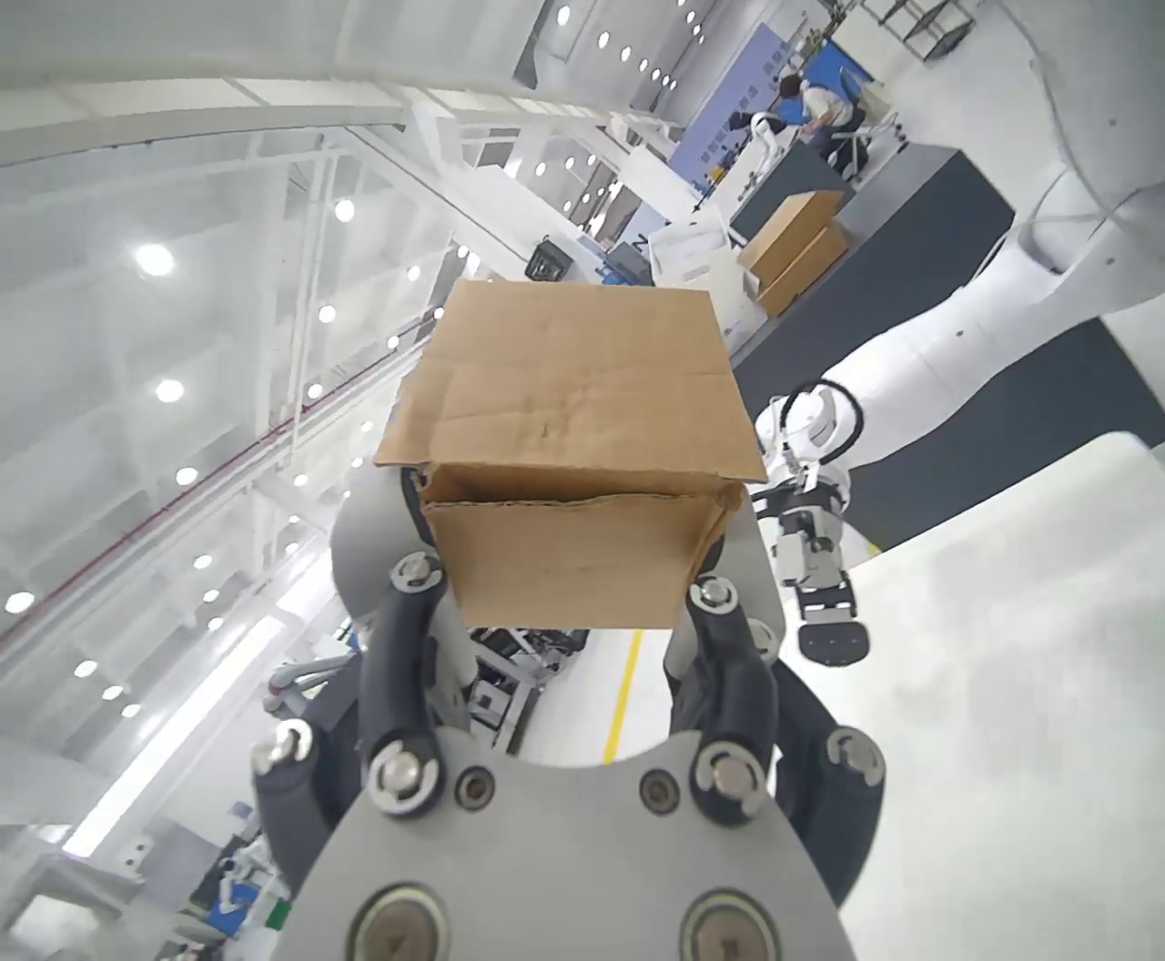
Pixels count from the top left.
1. will need to grip the cardboard at [580, 429], how wide is it
(A) 0.8 inches
(B) 0.4 inches
(C) 1.6 inches
(D) 3.4 inches
(D) 3.4 inches
